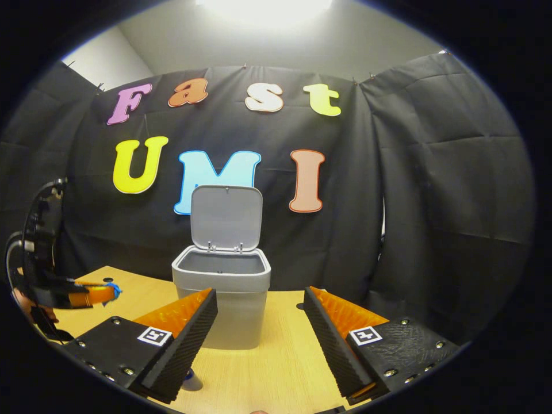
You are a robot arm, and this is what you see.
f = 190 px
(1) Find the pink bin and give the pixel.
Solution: not in frame
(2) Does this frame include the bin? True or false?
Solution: true
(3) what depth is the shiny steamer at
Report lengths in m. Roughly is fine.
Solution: not in view
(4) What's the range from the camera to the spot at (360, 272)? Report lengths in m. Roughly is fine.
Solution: 0.73 metres
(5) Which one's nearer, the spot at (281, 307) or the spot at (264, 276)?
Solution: the spot at (264, 276)
